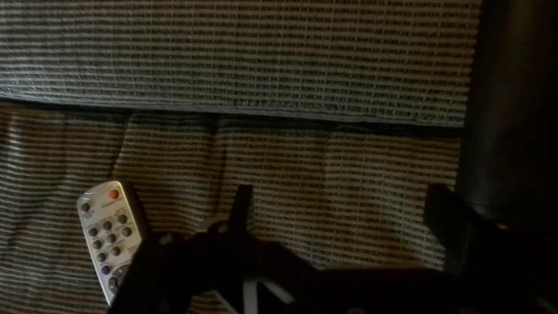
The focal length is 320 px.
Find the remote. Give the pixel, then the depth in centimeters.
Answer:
(107,231), 25.5 centimeters

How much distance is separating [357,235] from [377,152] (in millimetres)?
58

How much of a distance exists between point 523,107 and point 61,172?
1.092ft

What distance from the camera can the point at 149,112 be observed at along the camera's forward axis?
10.45 inches

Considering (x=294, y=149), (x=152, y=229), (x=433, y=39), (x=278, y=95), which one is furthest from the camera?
(x=152, y=229)

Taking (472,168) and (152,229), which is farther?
(152,229)

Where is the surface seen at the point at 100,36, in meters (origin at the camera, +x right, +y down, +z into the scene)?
(-0.125, -0.084, 0.221)

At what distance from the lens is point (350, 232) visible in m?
0.22

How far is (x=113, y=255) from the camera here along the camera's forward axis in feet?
0.83

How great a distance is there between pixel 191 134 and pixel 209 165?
0.101 feet

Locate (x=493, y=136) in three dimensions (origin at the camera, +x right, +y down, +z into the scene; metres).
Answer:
(0.116, -0.013, 0.174)

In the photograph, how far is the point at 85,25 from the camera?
22.1 cm

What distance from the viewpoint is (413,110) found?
0.628 feet

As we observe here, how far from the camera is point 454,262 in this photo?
0.19 m

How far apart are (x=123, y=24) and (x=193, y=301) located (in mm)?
212

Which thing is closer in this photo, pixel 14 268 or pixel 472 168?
pixel 472 168

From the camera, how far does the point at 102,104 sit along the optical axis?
0.25 metres

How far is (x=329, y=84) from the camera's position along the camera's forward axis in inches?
7.70
